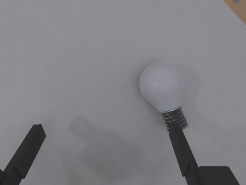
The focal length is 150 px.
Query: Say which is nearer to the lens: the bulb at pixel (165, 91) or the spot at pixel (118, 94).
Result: The closer one is the bulb at pixel (165, 91).
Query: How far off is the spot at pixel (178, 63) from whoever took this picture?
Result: 13.8 cm from the camera.
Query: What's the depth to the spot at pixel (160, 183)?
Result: About 12.7 cm from the camera.
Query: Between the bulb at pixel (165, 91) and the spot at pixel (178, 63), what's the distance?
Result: About 5.0 cm, straight-line.
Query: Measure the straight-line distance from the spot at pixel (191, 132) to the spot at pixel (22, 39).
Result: About 16.7 cm apart.
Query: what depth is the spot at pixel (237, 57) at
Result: Close to 14.4 cm.
